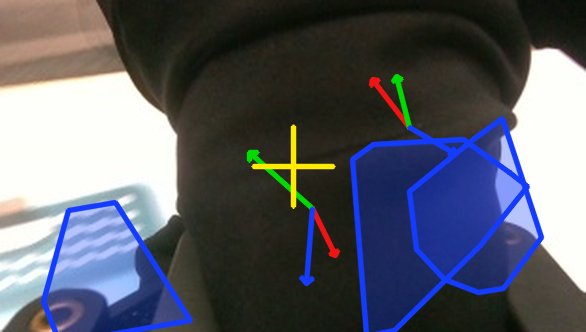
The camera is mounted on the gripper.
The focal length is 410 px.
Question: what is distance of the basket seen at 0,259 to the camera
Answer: Somewhere near 9.2 in.

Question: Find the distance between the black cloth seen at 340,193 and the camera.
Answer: Maybe 2.4 in.

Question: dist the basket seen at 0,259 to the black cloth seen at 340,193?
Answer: Around 9.9 in.

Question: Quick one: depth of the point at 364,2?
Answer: Depth: 2.5 in.

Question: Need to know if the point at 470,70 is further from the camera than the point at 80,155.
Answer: no

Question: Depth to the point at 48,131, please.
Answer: It's roughly 14.0 in from the lens.

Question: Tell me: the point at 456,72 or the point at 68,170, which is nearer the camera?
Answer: The point at 456,72 is closer to the camera.

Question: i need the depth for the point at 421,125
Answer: Depth: 2.5 in.

